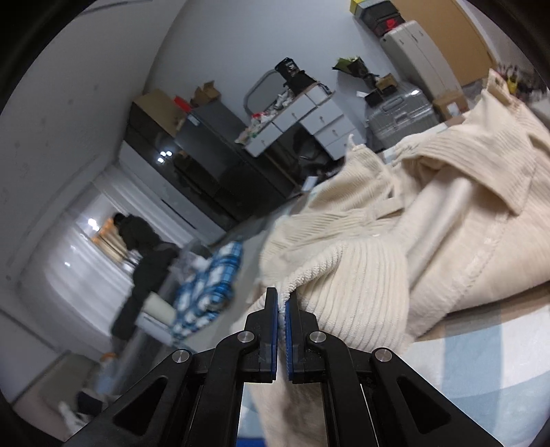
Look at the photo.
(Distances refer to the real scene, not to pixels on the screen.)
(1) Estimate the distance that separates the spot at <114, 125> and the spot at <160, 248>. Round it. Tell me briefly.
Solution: 5 ft
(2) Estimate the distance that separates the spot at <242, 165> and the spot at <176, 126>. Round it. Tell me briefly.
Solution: 3 ft
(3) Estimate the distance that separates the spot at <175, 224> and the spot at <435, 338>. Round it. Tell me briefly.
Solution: 10 ft
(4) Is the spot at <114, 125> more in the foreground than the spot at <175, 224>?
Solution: Yes
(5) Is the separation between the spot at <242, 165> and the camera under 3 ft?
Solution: No
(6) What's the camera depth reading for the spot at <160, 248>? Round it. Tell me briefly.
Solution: Roughly 6 ft from the viewpoint.
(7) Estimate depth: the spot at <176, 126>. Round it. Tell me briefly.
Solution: Approximately 6 ft.
